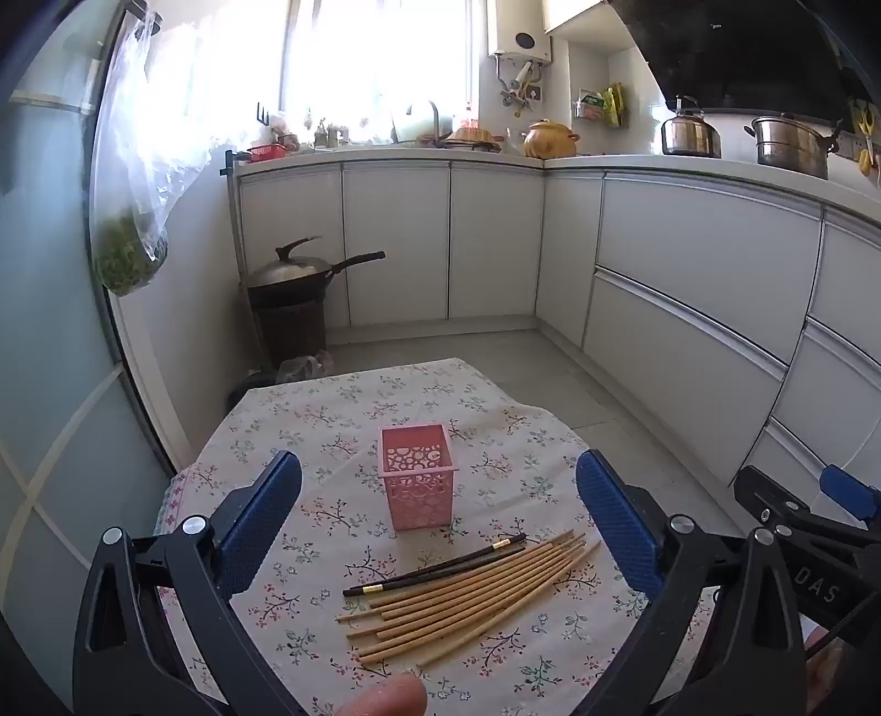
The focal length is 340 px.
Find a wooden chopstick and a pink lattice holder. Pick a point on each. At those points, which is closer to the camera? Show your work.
Wooden chopstick: at (521, 602), depth ≈ 26.2 cm
Pink lattice holder: at (411, 498), depth ≈ 32.5 cm
Depths: 26.2 < 32.5
Closer: wooden chopstick
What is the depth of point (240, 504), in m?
0.075
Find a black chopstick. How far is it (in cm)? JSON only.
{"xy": [454, 565], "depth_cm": 31.1}
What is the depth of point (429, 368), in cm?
66.6
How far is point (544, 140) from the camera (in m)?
1.089
